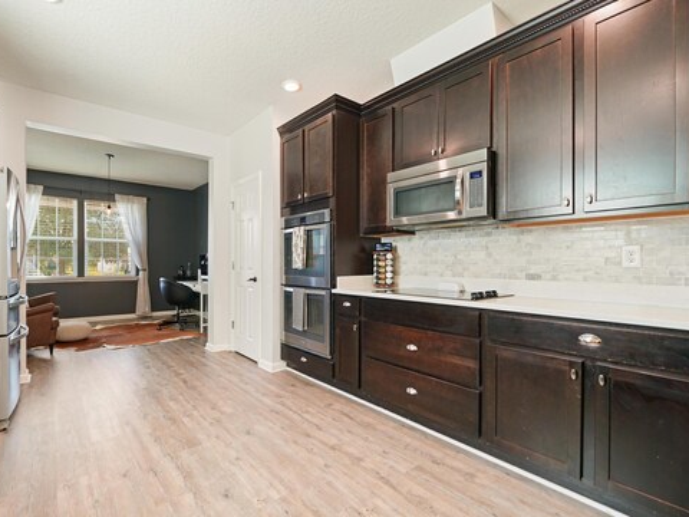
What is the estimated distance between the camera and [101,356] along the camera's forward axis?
12.7ft

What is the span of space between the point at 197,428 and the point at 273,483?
811 millimetres

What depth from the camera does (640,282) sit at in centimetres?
215

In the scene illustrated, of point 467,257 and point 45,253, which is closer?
point 467,257

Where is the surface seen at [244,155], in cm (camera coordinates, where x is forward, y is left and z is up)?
(417, 121, 122)

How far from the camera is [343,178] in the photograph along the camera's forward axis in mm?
3157

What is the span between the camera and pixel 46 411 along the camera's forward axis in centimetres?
242

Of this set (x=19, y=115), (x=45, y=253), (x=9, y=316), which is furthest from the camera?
(x=45, y=253)

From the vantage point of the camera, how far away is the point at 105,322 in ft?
19.9

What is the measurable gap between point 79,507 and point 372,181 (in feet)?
9.19

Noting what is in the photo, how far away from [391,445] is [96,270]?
6479 mm

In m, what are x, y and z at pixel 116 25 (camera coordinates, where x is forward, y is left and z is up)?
(2.32, 1.57, 1.61)

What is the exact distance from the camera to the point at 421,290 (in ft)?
9.48

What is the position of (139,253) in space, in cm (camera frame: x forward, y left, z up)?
(657, 398, 10)

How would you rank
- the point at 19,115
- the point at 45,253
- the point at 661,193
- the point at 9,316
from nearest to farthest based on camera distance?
1. the point at 661,193
2. the point at 9,316
3. the point at 19,115
4. the point at 45,253

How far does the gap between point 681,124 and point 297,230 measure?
8.25 feet

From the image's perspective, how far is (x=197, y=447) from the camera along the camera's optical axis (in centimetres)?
208

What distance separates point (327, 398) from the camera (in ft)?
9.64

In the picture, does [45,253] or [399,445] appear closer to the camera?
[399,445]

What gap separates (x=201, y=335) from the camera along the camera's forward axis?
5141mm

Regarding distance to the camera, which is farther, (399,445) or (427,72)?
(427,72)

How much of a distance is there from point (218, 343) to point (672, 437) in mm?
3958

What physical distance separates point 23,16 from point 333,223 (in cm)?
258
